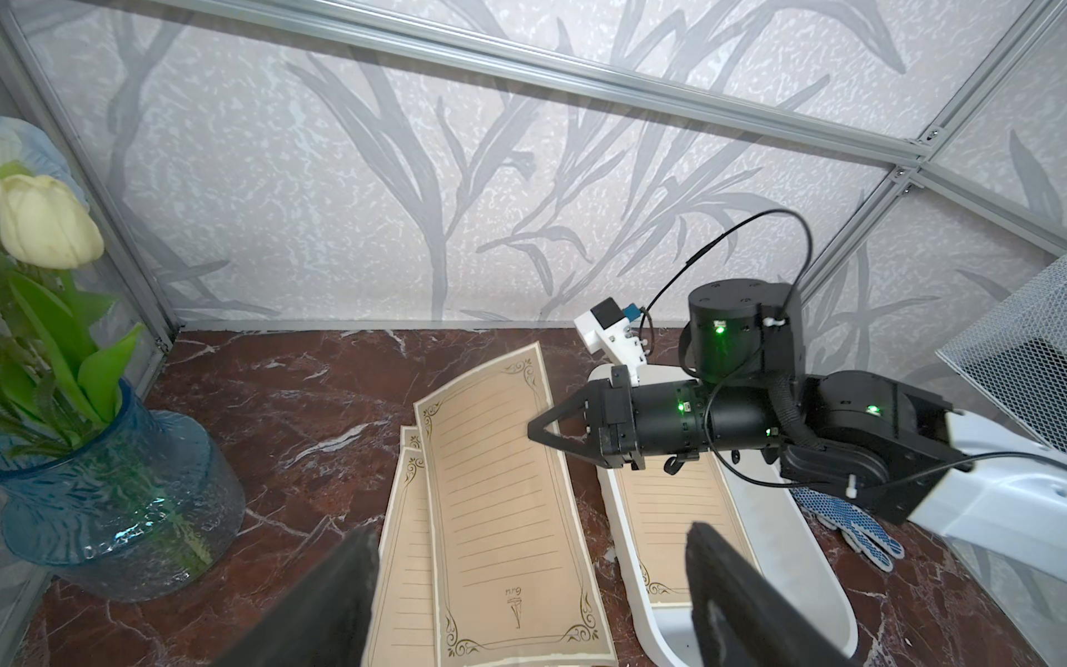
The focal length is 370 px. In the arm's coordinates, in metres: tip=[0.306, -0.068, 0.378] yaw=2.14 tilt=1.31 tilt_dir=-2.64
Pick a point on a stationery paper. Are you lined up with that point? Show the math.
Stationery paper: at (502, 519)
Going straight down, the gripper lands: below the picture
Gap right in the picture: about 0.032 m
Gap up in the picture: about 0.116 m
Picture right, in the arm's axes = (cos(yaw), sin(yaw)) = (cos(2.14), sin(2.14)) = (-0.539, 0.842)
Picture up, in the arm's axes = (-sin(yaw), cos(yaw)) = (-0.842, -0.539)
Move = gap right * picture right + gap up * picture up = 0.032 * (-0.539, 0.842) + 0.116 * (-0.842, -0.539) = (-0.115, -0.036) m
Goal = tip + move = (0.306, -0.068) + (-0.115, -0.036) = (0.191, -0.104) m
Length of the move = sqrt((-0.115)^2 + (-0.036)^2) = 0.121 m
Lined up (within 0.02 m)? 0.121 >= 0.02, so no
